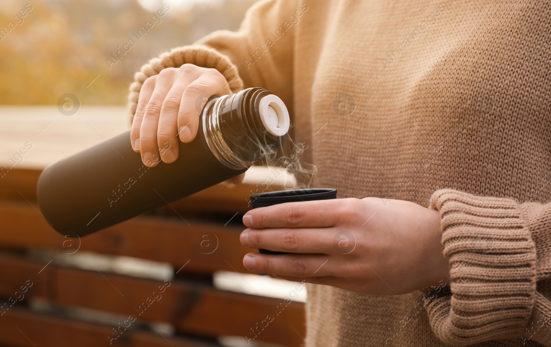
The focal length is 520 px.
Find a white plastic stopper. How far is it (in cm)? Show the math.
Position in the image: (274, 115)
Edge pixels: (267, 95), (282, 135)
Apparent span = sqrt((282 - 267)^2 + (135 - 95)^2) = 43 px
Actual span: about 3.5 cm
Depth = focal length * actual span / apparent span = 520 * 3.5 / 43 = 42.3 cm
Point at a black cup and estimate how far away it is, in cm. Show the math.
Position in the image: (290, 198)
Edge pixels: (253, 208), (335, 189)
Apparent span = sqrt((335 - 253)^2 + (208 - 189)^2) = 84 px
Actual span: about 6.9 cm
Depth = focal length * actual span / apparent span = 520 * 6.9 / 84 = 42.7 cm
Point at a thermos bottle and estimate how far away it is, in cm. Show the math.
Position in the image: (148, 189)
Edge pixels: (43, 213), (288, 114)
Apparent span = sqrt((288 - 43)^2 + (213 - 114)^2) = 264 px
Actual span: about 24.2 cm
Depth = focal length * actual span / apparent span = 520 * 24.2 / 264 = 47.7 cm
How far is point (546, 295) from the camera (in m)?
0.411
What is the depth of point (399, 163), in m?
0.499
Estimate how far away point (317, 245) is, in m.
0.396
